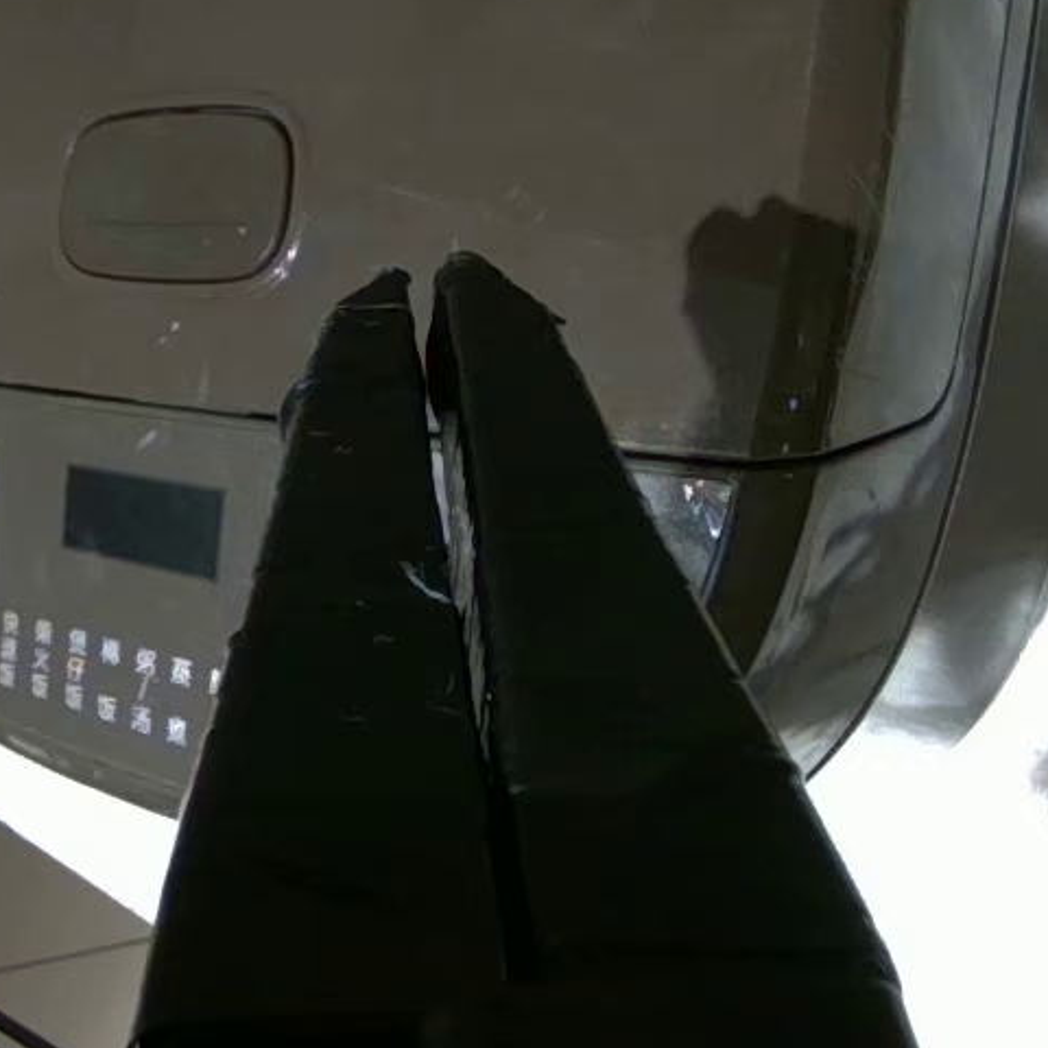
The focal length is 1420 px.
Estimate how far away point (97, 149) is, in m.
0.279
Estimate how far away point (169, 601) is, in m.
0.261
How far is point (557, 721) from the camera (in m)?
0.080
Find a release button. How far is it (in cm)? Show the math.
Location: (177, 195)
Edge pixels: (176, 105), (176, 284)
Span in the image = 284 − 105 = 179 px
Physical span ≈ 3.4 cm
Distance from the camera = focal length × physical span / span in the image = 1420 × 3.4 / 179 = 27.0 cm
